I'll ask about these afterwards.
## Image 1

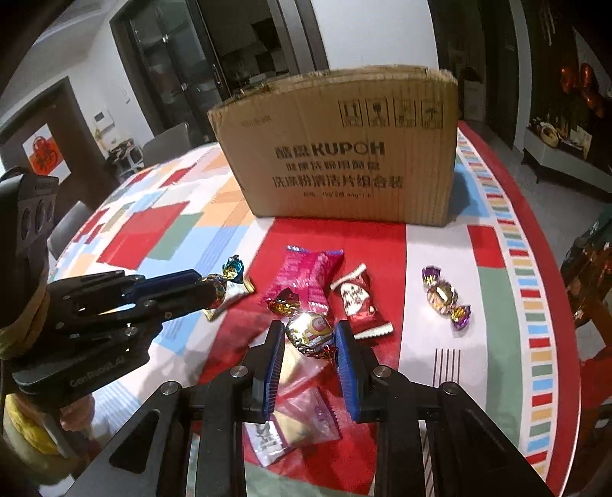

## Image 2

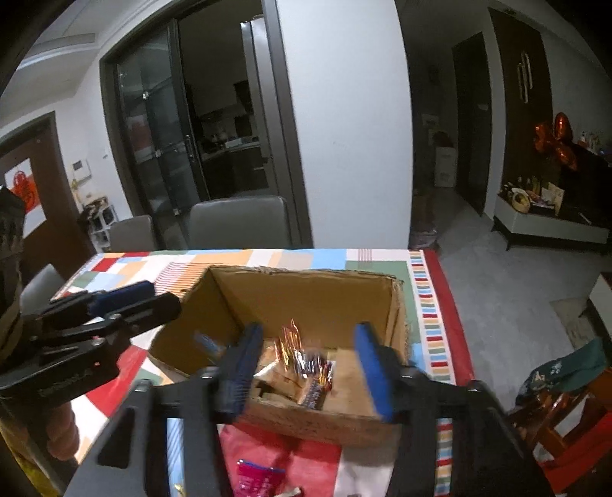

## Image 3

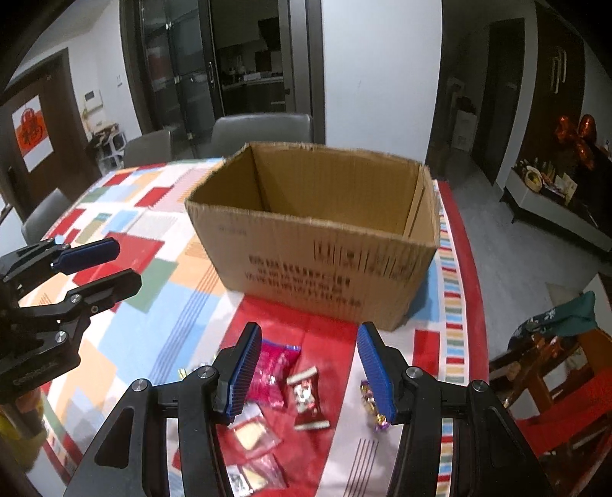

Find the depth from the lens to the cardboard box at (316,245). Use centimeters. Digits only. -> 18.5
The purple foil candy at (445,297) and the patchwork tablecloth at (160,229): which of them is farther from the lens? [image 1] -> patchwork tablecloth
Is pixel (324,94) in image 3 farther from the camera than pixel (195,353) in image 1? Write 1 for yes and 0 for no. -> 1
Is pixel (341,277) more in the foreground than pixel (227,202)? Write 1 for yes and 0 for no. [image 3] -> 1
